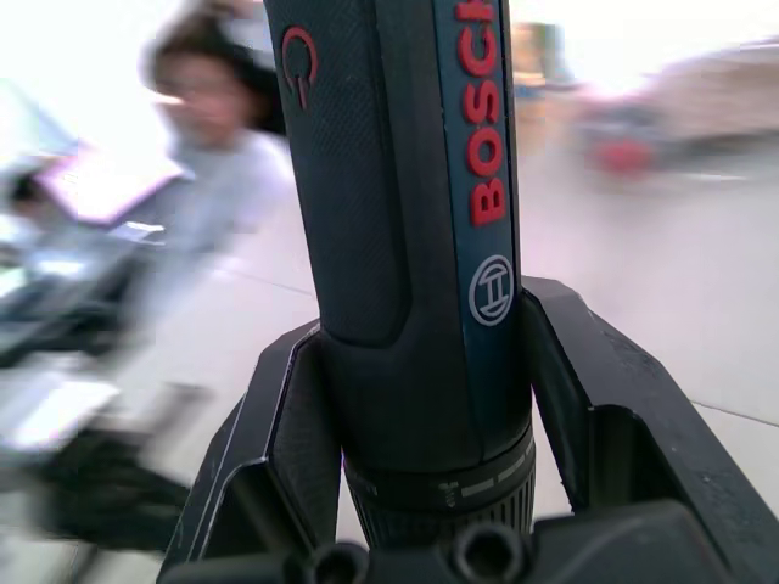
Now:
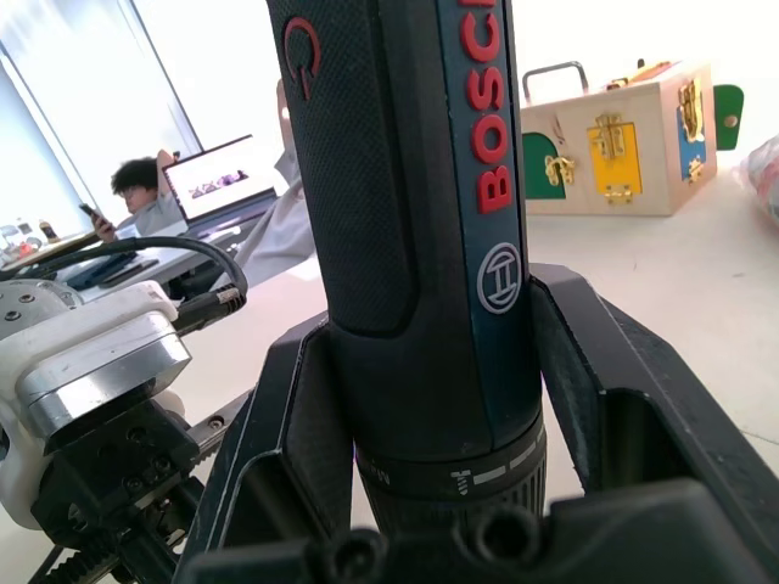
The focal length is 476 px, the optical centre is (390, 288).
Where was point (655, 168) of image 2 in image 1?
hidden
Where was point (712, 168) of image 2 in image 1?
[561, 77]
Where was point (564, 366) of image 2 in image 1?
on the gripper
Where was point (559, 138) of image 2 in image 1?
hidden
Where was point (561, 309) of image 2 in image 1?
on the gripper
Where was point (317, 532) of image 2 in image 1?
on the gripper
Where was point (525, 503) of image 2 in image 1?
on the gripper
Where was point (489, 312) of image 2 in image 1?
on the gripper
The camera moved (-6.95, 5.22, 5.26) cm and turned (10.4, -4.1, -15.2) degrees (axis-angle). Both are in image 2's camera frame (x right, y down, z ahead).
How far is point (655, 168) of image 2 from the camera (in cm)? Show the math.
In image 1: hidden, so can't triangulate
Depth ≈ 46.3 cm
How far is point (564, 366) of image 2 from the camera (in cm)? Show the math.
In image 1: it moves with the camera, so can't triangulate
Depth ≈ 6.8 cm
